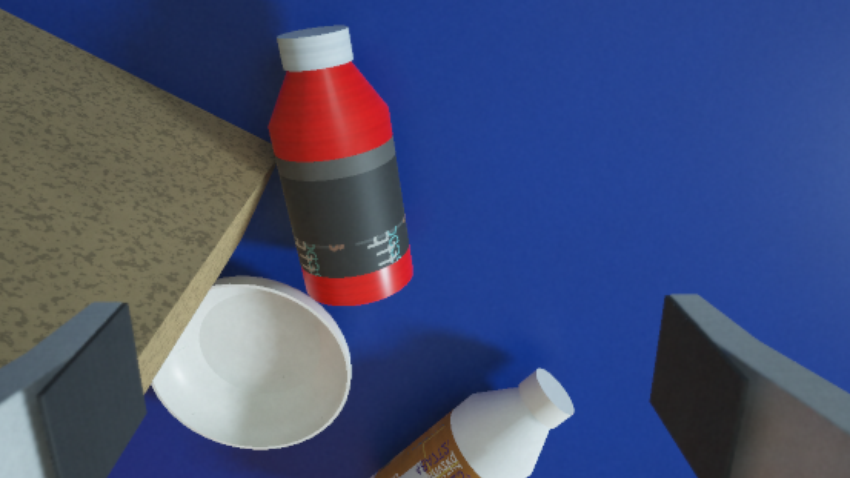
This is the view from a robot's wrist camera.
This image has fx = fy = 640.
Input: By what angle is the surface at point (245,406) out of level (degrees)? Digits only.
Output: 35
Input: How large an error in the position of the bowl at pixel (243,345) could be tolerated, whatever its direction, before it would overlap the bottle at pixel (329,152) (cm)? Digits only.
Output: 1.0
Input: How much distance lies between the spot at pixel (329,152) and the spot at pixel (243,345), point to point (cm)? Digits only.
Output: 15.3
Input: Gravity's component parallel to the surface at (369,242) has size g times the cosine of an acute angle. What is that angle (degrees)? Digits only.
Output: 63
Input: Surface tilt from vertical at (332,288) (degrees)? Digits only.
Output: 71
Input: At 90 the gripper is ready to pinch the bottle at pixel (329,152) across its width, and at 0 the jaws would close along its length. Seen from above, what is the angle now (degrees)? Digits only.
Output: 82
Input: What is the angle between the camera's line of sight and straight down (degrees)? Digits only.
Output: 26
